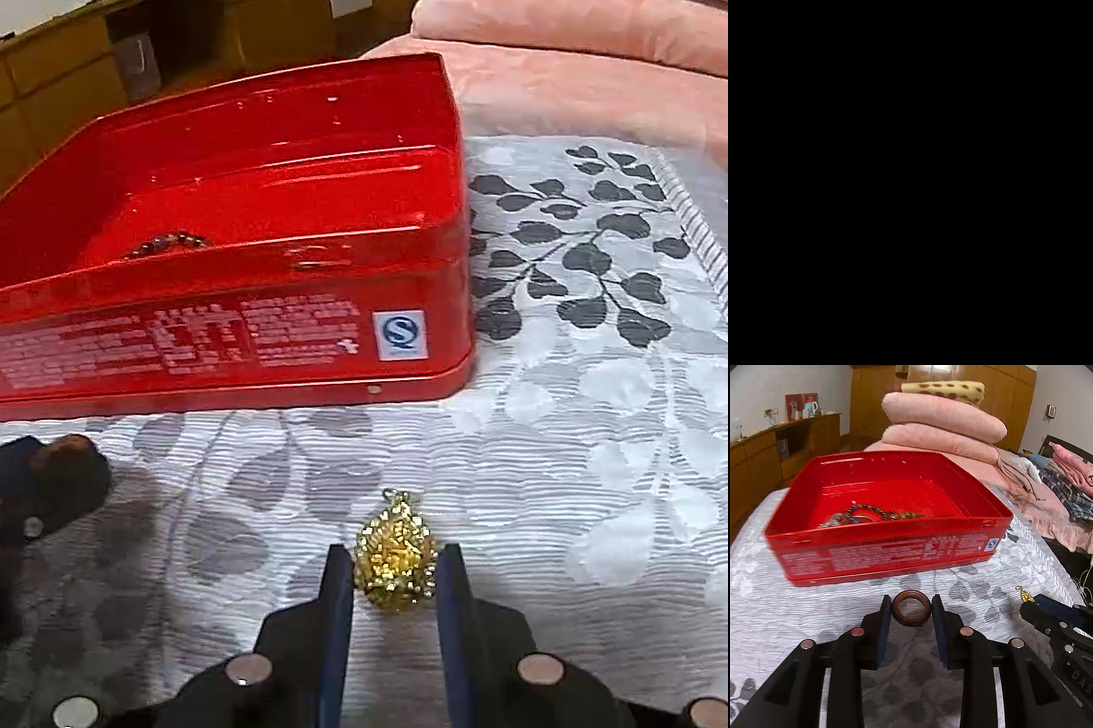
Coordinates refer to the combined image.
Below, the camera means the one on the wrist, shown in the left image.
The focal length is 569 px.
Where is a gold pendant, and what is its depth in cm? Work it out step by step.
Position in the image: (395, 553)
Edges: (353, 551), (437, 551)
Size in pixels = 437 - 353 = 84 px
Actual size ≈ 1.9 cm
Depth = focal length * actual size / size in pixels = 569 * 1.9 / 84 = 12.9 cm
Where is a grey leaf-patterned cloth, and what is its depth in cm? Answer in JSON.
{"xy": [624, 394], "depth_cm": 18.8}
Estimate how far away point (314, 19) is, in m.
2.15
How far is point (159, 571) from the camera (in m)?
0.16
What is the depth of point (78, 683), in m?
0.14
